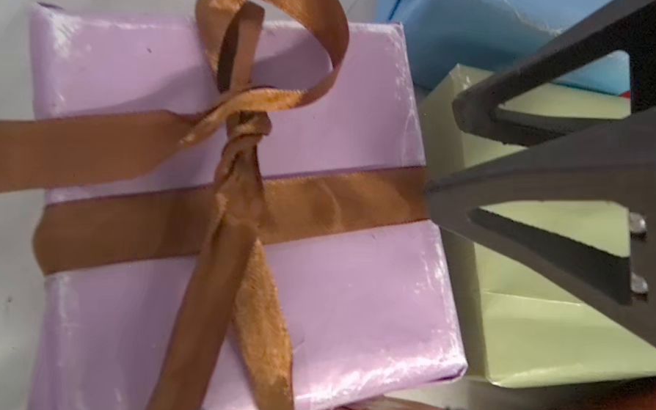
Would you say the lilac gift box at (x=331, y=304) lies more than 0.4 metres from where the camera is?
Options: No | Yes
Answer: No
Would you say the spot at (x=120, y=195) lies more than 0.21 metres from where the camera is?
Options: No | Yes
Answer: No
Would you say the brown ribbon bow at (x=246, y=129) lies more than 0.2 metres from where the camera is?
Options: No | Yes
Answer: No
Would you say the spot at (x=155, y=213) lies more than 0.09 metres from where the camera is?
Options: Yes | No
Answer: Yes
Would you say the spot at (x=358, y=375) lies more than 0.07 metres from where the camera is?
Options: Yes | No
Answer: Yes
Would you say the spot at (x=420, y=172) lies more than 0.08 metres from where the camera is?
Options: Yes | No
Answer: Yes
